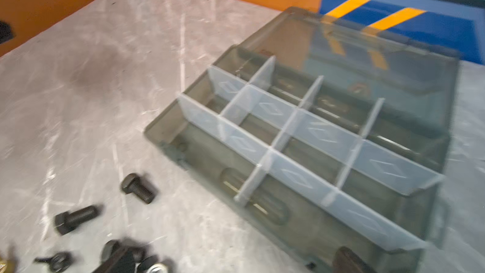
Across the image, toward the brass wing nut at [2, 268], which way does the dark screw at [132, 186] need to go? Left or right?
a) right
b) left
b)
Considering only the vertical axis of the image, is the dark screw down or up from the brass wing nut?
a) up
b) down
a)
